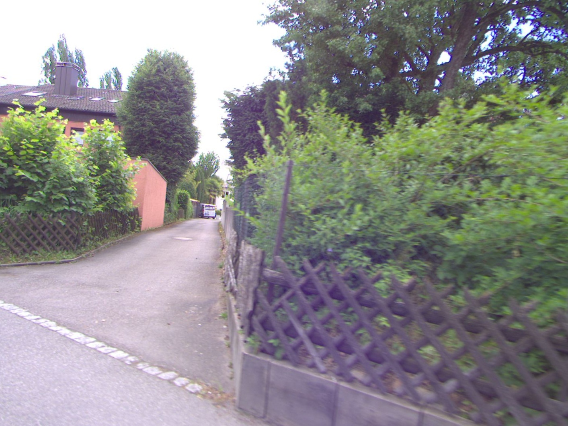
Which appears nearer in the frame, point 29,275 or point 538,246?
point 538,246

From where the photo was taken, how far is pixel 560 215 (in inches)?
104

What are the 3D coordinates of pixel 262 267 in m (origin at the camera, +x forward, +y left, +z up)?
(3.03, 0.16, -0.40)

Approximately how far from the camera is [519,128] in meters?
2.10

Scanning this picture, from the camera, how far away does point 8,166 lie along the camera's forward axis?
25.8 feet

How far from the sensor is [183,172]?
23763 millimetres

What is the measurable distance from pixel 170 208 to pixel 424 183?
21.6 metres

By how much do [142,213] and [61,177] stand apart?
655cm

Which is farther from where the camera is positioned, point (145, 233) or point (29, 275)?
point (145, 233)

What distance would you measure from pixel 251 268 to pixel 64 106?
2755 centimetres

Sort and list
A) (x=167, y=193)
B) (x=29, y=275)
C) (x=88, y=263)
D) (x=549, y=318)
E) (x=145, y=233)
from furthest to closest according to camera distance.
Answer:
1. (x=167, y=193)
2. (x=145, y=233)
3. (x=88, y=263)
4. (x=29, y=275)
5. (x=549, y=318)

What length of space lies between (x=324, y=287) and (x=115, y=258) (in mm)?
7351

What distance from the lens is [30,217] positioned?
28.1ft

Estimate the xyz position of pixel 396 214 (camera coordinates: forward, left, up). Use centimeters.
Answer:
(357, -101, -2)

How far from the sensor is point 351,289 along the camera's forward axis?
316cm

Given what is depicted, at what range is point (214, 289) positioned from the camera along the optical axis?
6829mm

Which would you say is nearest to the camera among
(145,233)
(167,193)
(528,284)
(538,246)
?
(538,246)

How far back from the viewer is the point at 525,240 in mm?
2800

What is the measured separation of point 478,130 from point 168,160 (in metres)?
21.8

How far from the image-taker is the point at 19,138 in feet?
27.6

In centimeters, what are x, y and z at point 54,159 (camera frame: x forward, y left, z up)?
(835, 484, 108)

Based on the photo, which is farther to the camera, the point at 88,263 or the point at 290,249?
the point at 88,263

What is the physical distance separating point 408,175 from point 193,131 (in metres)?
21.0
